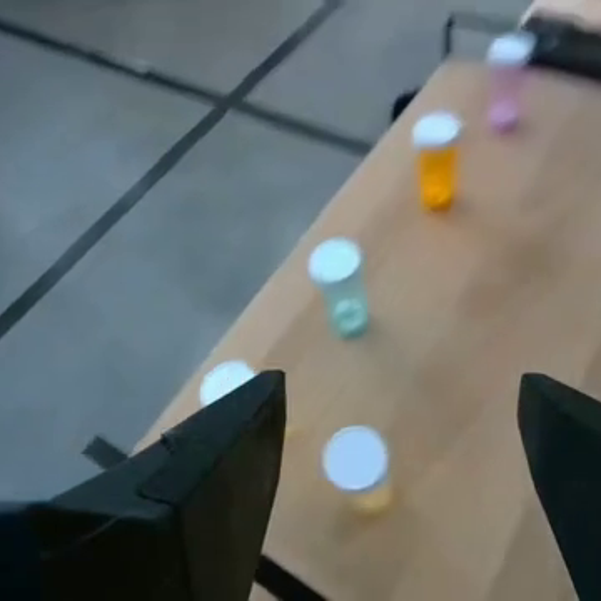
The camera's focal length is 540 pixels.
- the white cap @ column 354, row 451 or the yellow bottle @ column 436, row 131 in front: white cap
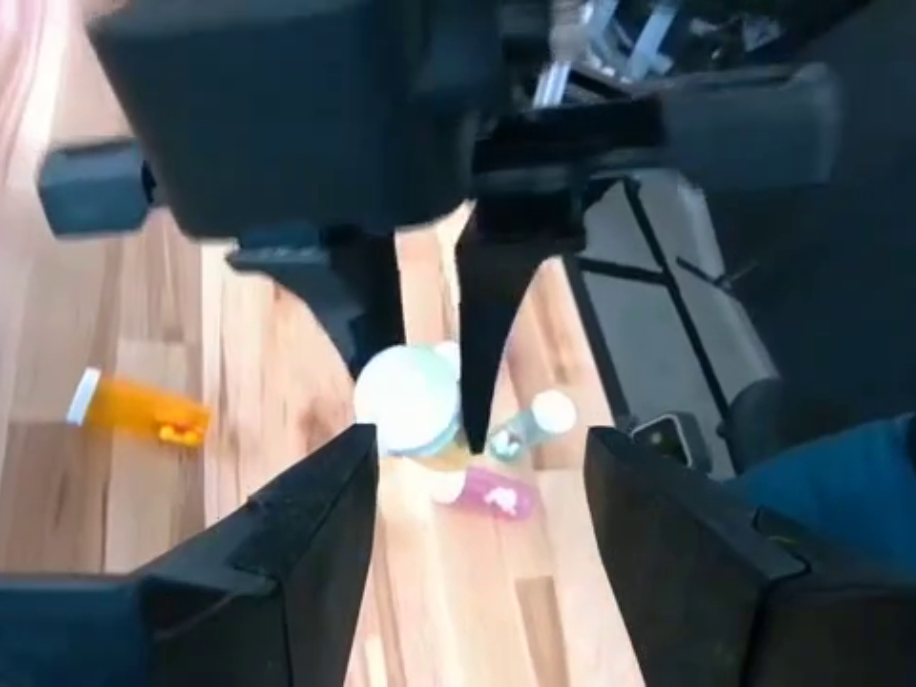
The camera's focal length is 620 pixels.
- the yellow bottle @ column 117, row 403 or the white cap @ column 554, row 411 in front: yellow bottle
